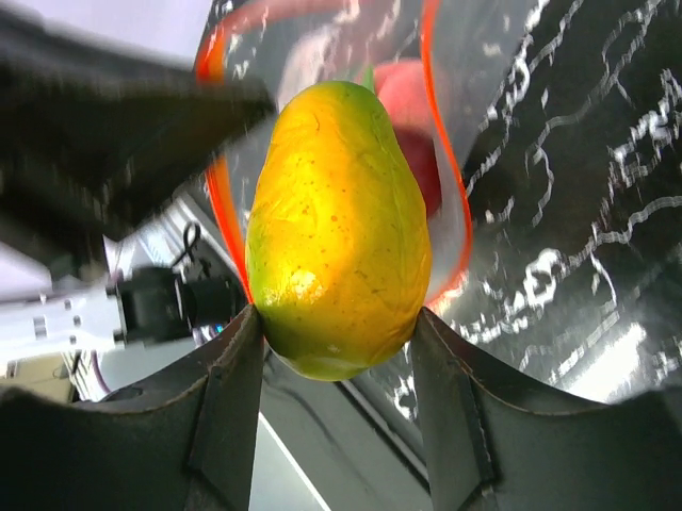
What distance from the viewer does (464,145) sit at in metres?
0.35

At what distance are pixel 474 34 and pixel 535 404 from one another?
0.35 metres

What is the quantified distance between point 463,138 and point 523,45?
0.261ft

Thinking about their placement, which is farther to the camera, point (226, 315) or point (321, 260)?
point (226, 315)

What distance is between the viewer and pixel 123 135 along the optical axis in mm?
146

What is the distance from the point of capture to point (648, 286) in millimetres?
272

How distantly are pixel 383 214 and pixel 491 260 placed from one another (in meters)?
0.24

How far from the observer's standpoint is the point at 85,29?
517 mm

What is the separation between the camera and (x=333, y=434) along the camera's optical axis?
0.45m

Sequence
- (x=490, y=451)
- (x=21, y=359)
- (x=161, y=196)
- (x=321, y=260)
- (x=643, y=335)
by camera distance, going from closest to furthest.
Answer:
(x=490, y=451) → (x=321, y=260) → (x=161, y=196) → (x=643, y=335) → (x=21, y=359)

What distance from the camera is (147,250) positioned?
0.68 m

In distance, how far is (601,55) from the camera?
11.10 inches

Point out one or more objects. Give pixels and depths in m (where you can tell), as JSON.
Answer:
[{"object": "red-orange zipper strip", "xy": [436, 108]}, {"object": "black white-veined tabletop", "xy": [597, 160], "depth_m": 0.287}, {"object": "clear thin plastic bag", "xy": [474, 64]}, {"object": "round red toy fruit", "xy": [410, 106]}]

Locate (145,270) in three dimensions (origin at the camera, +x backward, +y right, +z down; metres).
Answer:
(-0.449, -0.216, 0.012)

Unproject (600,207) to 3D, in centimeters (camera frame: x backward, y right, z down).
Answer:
(-28.7, 17.7, -3.7)

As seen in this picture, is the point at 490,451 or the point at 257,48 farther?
the point at 257,48

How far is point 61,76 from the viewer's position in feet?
0.40

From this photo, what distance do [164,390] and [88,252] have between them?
9.6 centimetres
